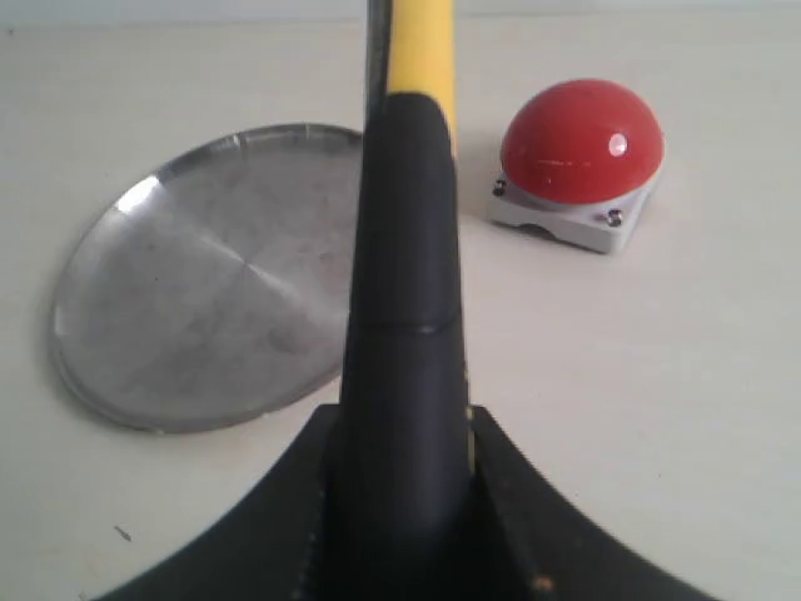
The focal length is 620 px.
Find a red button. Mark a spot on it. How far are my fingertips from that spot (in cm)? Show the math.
Where the fingertips would meet: at (406, 450), depth ~ 12.0 cm
Red button: at (582, 144), depth ~ 33.3 cm
Ahead = object depth - fingertip depth = 33.3 - 12.0 = 21.3 cm
Right of the fingertips ~ 9.8 cm
Down from the fingertips ~ -10.5 cm
Total distance = sqrt(ahead**2 + right**2 + down**2) = sqrt(21.3**2 + 9.8**2 + (-10.5)**2) = 25.7 cm
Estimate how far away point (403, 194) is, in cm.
9.5
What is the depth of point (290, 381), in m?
0.36
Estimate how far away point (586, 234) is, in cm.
35.9
